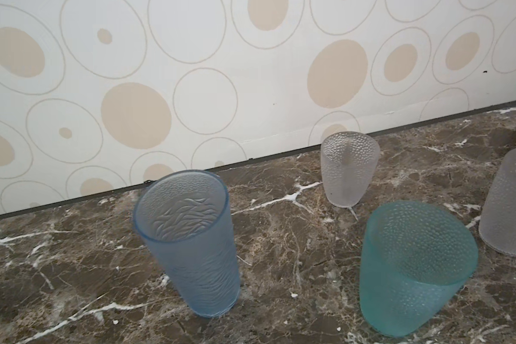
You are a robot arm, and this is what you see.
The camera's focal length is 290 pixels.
With respect to the teal tumbler @ (405, 297), the blue tumbler @ (182, 216) is positioned to the left in the frame.
the on-screen vertical direction for getting the blue tumbler @ (182, 216) to the teal tumbler @ (405, 297) is down
